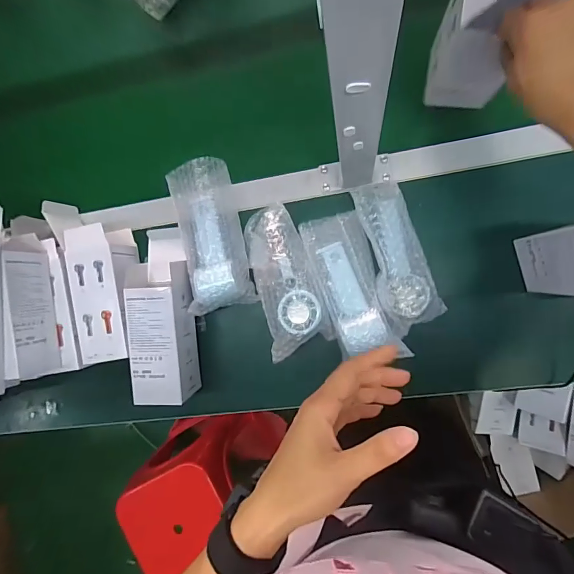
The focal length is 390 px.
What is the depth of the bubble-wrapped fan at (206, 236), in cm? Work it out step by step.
Edge pixels: (190, 161), (224, 307)
Physical size ≈ 21.1 cm
Size in pixels = √((224 - 190)² + (307 - 161)²) = 150 px
Distance from the camera = focal length × physical size / size in pixels = 390 × 21.1 / 150 = 54.9 cm
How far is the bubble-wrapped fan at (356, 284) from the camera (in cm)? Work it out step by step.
Edge pixels: (342, 213), (400, 357)
Physical size ≈ 20.5 cm
Size in pixels = √((400 - 342)² + (357 - 213)²) = 155 px
Distance from the camera = focal length × physical size / size in pixels = 390 × 20.5 / 155 = 51.6 cm
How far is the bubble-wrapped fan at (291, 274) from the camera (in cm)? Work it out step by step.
Edge pixels: (267, 206), (299, 346)
Physical size ≈ 19.7 cm
Size in pixels = √((299 - 267)² + (346 - 206)²) = 144 px
Distance from the camera = focal length × physical size / size in pixels = 390 × 19.7 / 144 = 53.4 cm
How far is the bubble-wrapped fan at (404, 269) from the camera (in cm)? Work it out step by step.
Edge pixels: (365, 185), (419, 323)
Physical size ≈ 18.5 cm
Size in pixels = √((419 - 365)² + (323 - 185)²) = 148 px
Distance from the camera = focal length × physical size / size in pixels = 390 × 18.5 / 148 = 48.8 cm
